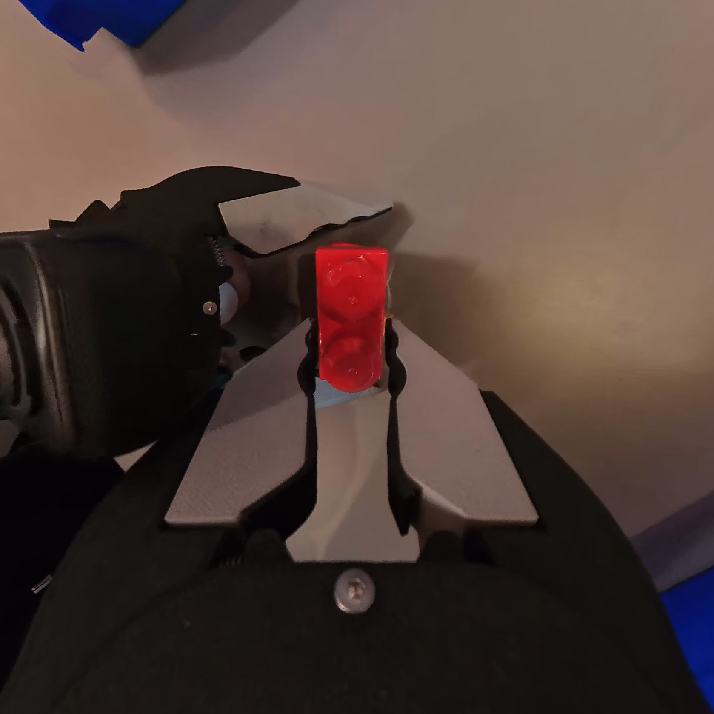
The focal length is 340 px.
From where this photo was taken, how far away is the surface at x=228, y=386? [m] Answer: Looks like 0.095 m.
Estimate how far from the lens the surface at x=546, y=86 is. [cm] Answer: Somewhere near 18.5 cm.
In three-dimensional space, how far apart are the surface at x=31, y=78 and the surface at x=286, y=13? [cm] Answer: Looks like 18.6 cm.
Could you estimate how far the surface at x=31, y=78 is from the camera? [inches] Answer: I'd estimate 9.2 in.
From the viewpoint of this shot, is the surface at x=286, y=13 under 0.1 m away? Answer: No.
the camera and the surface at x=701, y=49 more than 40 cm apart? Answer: No.
